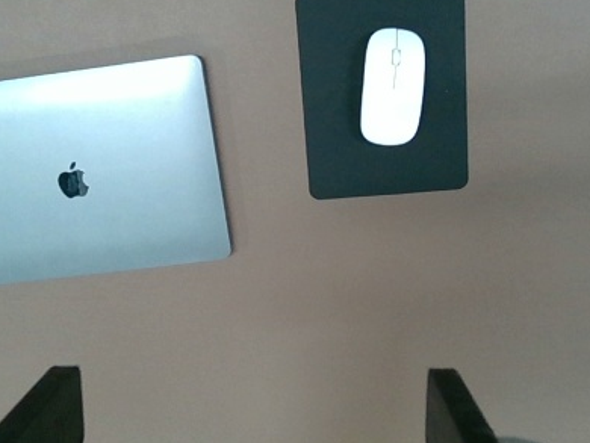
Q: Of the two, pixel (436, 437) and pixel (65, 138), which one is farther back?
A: Pixel (65, 138) sits farther back.
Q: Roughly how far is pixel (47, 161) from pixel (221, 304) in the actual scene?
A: That's roughly 23.7 centimeters.
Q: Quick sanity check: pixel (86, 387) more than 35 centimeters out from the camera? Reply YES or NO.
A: YES
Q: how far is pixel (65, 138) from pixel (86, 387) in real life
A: approx 28.8 centimeters
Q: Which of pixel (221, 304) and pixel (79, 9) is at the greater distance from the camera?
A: Pixel (221, 304) lies farther out.
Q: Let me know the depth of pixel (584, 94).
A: About 58.2 centimeters from the camera.
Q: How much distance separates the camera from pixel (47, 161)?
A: It's 59.6 centimeters away.
